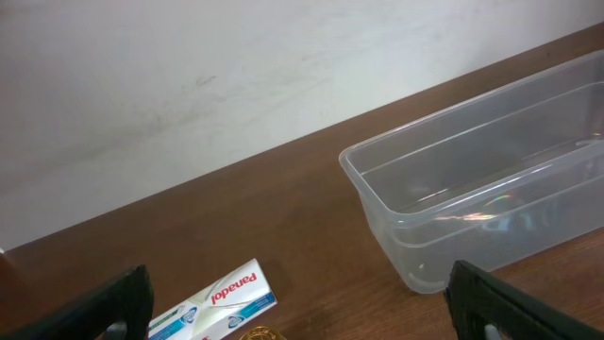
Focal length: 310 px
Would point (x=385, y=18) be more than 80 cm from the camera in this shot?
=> No
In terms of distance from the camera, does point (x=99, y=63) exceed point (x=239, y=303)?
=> Yes
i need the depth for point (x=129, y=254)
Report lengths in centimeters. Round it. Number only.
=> 46
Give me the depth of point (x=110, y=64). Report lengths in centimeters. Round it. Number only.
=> 51
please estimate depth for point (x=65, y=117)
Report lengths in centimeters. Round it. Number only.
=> 53
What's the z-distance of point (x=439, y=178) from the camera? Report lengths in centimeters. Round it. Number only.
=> 34
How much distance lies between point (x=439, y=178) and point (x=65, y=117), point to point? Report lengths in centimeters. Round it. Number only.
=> 60
